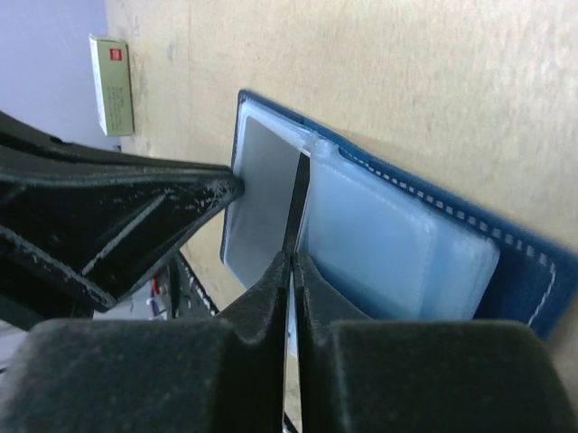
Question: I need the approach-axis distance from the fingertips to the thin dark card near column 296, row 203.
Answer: 1.5cm

